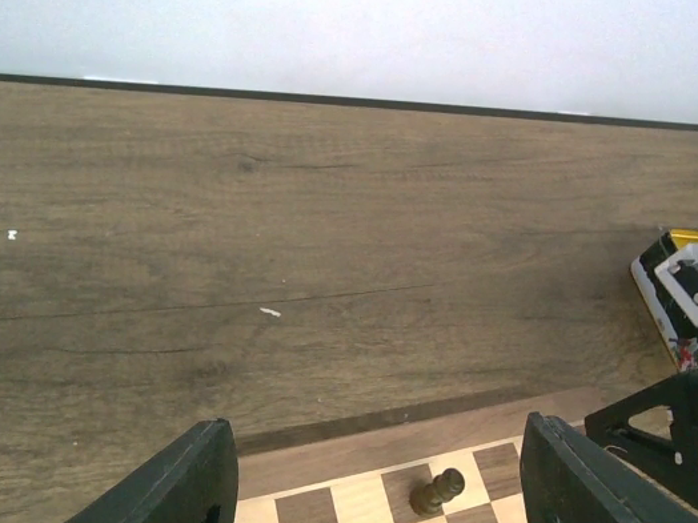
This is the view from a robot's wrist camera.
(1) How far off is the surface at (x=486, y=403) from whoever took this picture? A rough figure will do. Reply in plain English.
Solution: From the viewpoint of this photo, the surface at (x=486, y=403) is 37 cm away.
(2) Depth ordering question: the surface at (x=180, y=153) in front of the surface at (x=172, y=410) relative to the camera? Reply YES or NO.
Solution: NO
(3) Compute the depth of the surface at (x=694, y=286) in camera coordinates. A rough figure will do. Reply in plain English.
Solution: The depth of the surface at (x=694, y=286) is 25 cm.
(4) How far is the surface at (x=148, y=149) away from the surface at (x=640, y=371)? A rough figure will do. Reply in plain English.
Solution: Measured point to point, the surface at (x=148, y=149) and the surface at (x=640, y=371) are 45 cm apart.
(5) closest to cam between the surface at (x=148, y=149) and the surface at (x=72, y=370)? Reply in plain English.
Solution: Depth-wise, of the surface at (x=148, y=149) and the surface at (x=72, y=370), the nearer is the surface at (x=72, y=370).
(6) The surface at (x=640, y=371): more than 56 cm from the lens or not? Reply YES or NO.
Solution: NO
